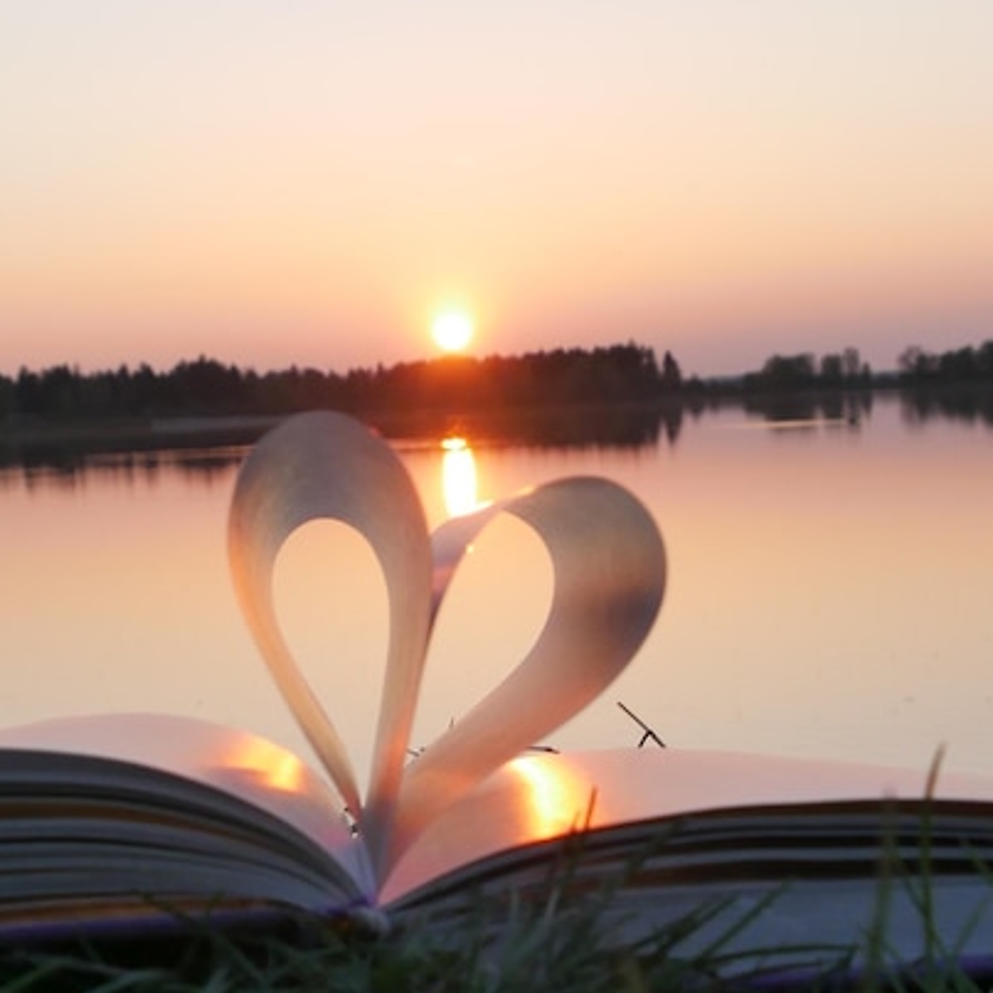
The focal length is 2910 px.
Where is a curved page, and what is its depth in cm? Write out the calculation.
Location: (402, 550)
Endpoints: (309, 417), (378, 866)
Apparent size = √((378 − 309)² + (866 − 417)²) = 454 px
Real size ≈ 8.7 cm
Distance from the camera = focal length × real size ÷ apparent size = 2910 × 8.7 ÷ 454 = 55.8 cm
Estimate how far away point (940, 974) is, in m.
0.500
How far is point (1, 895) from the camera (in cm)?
51.5
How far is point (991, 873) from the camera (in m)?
0.528
